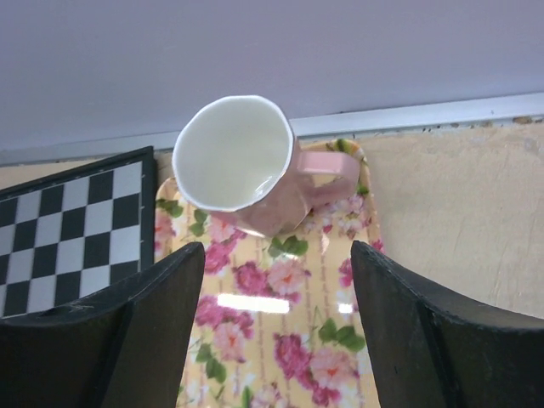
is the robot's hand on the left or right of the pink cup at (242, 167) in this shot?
Right.
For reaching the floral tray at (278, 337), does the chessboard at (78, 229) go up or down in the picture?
Down.
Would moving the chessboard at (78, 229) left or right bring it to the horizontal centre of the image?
Right.
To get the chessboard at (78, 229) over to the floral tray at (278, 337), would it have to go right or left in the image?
Right.
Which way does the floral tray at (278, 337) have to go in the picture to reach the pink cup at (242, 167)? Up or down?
Up.
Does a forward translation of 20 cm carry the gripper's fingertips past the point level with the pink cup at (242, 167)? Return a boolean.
True
